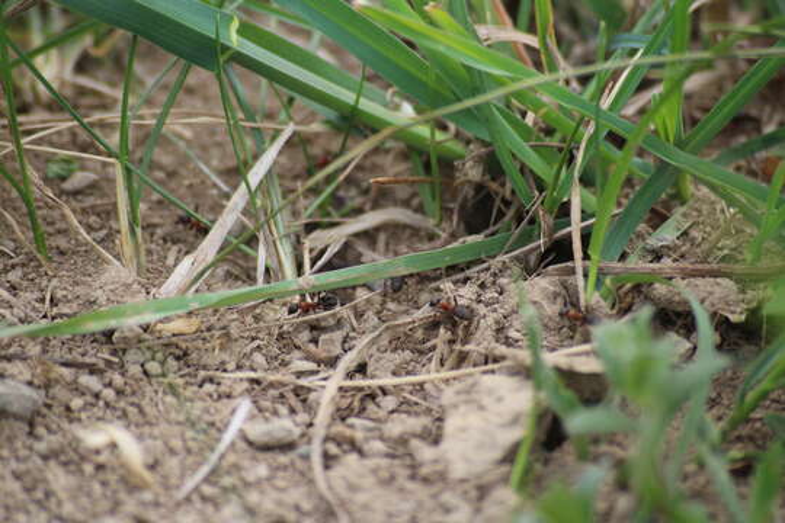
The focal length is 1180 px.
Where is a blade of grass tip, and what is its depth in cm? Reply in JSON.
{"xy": [101, 140], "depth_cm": 17.3}
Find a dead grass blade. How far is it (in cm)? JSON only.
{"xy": [221, 225], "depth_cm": 17.8}
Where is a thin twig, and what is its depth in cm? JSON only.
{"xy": [218, 448], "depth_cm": 14.6}
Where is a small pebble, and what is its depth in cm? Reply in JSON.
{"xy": [271, 433], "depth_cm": 14.8}
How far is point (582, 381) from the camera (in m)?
0.15
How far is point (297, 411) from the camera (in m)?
0.15
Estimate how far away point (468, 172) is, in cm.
18.8
